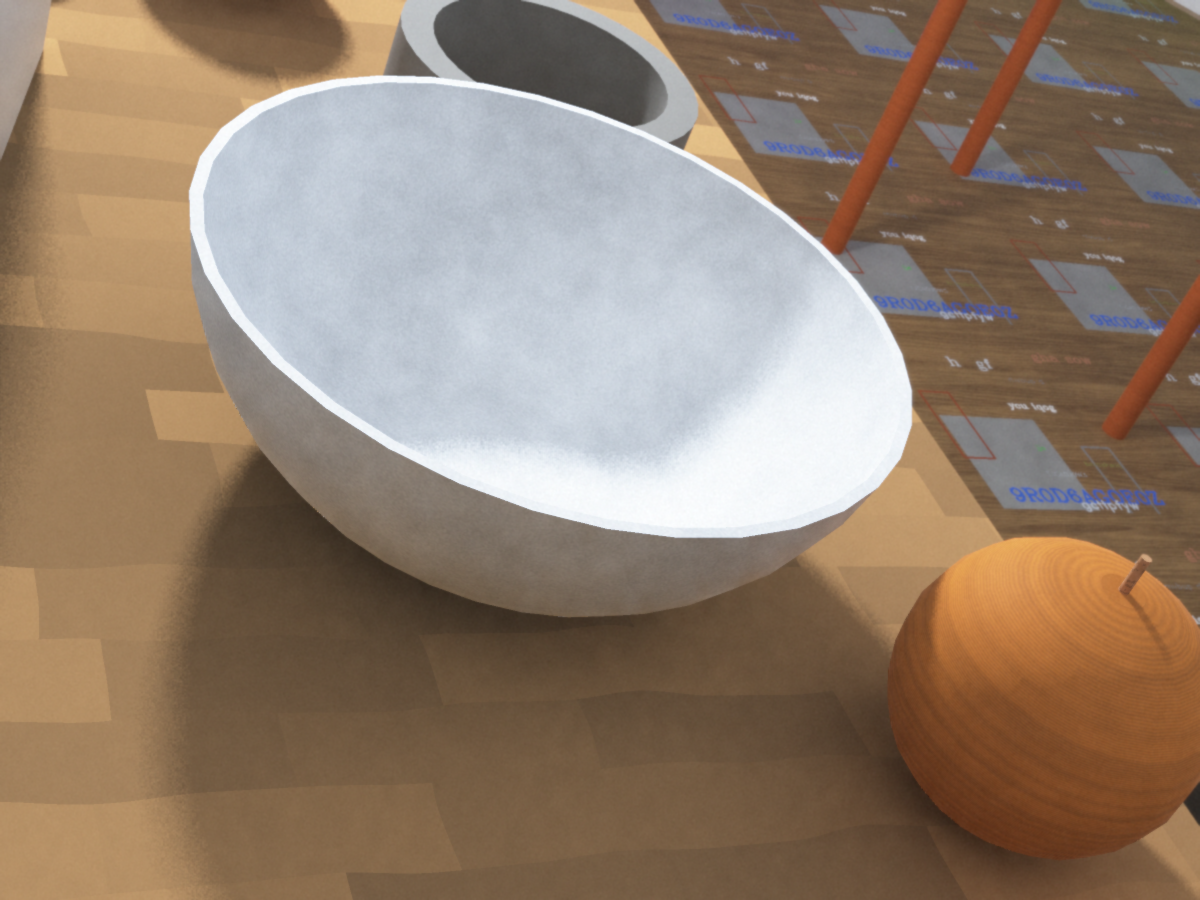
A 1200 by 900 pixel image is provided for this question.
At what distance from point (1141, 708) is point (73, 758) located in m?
0.22

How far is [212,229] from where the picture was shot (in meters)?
0.41

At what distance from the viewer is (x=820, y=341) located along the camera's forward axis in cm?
47.0

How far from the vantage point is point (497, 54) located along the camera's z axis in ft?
1.93

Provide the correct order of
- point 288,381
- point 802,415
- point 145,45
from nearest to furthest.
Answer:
point 288,381 < point 802,415 < point 145,45

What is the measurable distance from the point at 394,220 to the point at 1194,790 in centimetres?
106.5

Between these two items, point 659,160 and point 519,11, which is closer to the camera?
point 659,160

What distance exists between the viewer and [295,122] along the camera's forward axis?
1.469 ft

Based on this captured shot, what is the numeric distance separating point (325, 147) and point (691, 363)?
11.4cm

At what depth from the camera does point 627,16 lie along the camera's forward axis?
718 mm

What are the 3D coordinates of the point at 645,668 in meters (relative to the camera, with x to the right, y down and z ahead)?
(0.011, 0.052, 0.426)

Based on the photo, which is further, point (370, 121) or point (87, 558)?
point (370, 121)

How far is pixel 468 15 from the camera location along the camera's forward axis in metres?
0.57

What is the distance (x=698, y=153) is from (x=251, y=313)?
0.825ft

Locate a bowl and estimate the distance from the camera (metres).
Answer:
(535,345), 0.496 metres

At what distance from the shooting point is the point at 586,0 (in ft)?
2.35

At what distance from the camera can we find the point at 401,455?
350 millimetres

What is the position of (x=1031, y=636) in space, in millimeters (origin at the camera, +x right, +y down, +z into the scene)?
(92, 40, 383)
